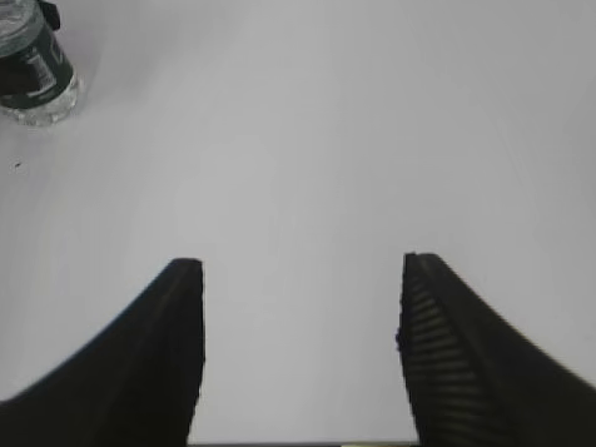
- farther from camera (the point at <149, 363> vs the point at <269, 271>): the point at <269, 271>
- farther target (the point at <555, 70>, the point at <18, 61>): the point at <555, 70>
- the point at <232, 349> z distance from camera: 39.5 cm
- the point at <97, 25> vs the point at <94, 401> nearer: the point at <94, 401>
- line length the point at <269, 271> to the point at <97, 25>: 27.6 cm
